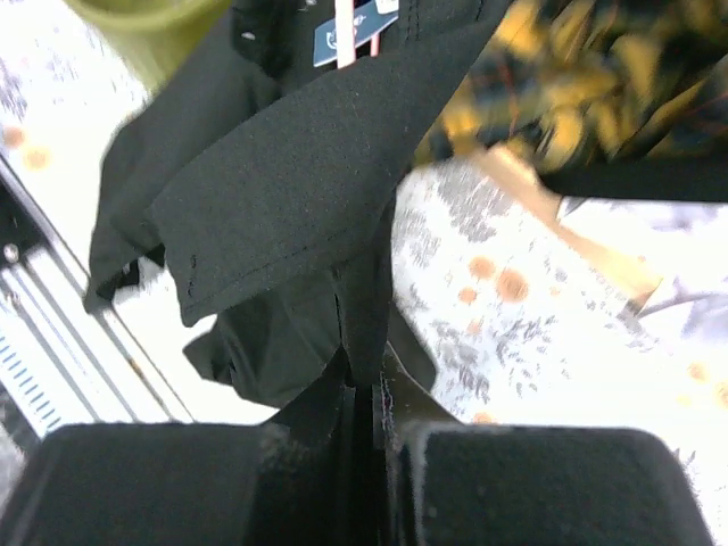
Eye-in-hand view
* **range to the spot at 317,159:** 100 mm.
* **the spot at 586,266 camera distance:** 535 mm.
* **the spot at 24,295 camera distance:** 487 mm.
